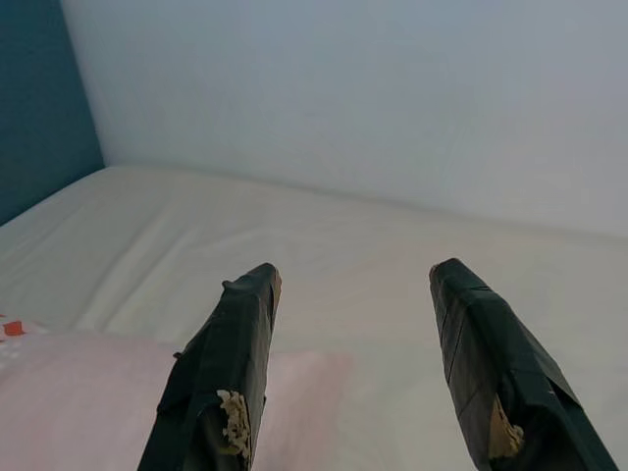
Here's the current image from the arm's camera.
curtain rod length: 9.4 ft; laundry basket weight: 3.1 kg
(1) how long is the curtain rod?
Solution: 9.4 ft
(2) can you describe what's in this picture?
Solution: two dark, tape-wrapped gripper fingers are open over a white sheet with something pale pink at the lower left, next to a plain pale wall.
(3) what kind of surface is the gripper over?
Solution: a white sheet, probably on a bed
(4) From this vantage point, how far off is the point at 29,249 (cm)?
Solution: Maybe 75.4 centimeters.
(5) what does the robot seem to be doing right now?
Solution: it's hard to tell, but the open gripper isn't holding anything and may be about to handle some fabric.
(6) How much more remote from the camera is the point at 388,179 than the point at 494,418 (cm)?
Solution: Estimated 78.8 centimeters.
(7) What's the z-distance of the spot at pixel 108,393 from the camera (cm)?
Solution: 34.8 centimeters from the camera.
